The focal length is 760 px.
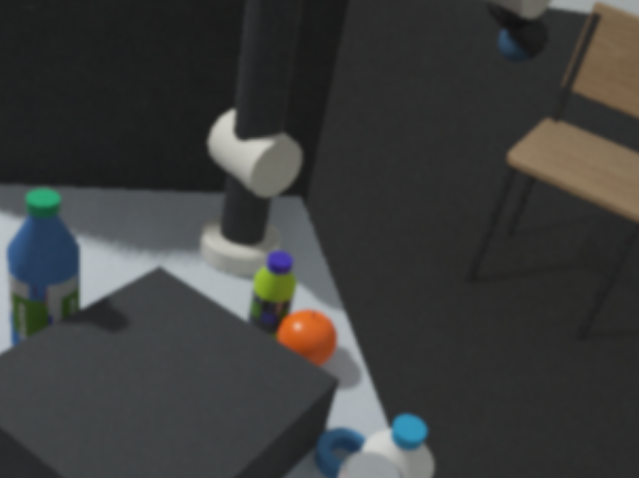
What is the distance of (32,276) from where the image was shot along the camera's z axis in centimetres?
75.1

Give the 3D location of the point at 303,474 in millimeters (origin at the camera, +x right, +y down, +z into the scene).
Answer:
(-15, 242, 775)

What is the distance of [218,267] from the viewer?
1021 millimetres

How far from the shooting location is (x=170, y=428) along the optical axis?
67.9 cm

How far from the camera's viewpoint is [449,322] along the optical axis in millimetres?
2203

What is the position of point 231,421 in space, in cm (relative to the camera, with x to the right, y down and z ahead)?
(-7.9, 16.8, 69.7)

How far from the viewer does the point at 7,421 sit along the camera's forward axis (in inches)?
25.78

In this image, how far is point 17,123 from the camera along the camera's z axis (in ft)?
3.44

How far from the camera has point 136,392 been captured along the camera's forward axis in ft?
2.32

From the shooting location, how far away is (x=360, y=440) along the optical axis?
0.80 meters
